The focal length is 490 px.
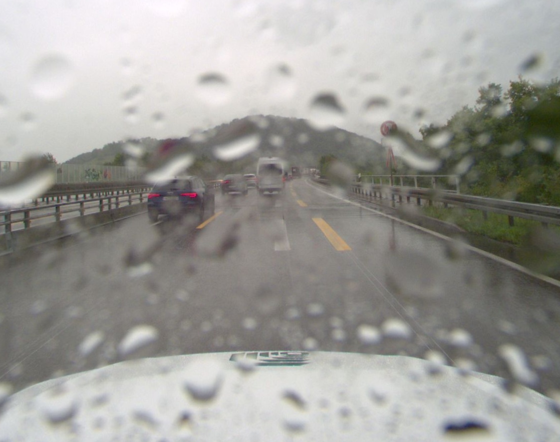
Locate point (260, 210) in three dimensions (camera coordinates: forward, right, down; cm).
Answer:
(3230, -138, -77)

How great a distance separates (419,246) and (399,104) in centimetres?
614

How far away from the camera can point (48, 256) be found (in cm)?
1058

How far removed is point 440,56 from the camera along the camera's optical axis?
20.1 m

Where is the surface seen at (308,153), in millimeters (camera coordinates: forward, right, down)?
(21947, 1213, -3086)

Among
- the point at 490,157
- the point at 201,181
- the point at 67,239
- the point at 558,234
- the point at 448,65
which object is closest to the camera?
the point at 558,234

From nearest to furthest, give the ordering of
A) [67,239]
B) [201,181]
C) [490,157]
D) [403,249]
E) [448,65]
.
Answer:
[67,239]
[201,181]
[448,65]
[403,249]
[490,157]

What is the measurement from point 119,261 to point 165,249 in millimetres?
6386

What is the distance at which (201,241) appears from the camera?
1493cm

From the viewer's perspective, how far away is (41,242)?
10.8 meters

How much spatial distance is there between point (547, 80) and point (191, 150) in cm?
2339

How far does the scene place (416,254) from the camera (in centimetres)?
2150

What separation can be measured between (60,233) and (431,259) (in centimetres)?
1519

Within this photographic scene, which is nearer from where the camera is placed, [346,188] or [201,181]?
[201,181]

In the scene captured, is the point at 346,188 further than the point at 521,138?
No

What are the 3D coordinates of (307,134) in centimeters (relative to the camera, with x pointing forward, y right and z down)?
(2186, 120, -394)

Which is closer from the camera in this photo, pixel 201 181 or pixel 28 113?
pixel 201 181

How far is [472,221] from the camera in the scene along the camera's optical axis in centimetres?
1144

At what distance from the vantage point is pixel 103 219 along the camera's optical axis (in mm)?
14925

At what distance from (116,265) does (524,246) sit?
24.1ft

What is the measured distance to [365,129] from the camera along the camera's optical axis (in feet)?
70.6

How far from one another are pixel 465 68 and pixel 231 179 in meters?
19.8

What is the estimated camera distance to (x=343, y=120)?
2151 centimetres
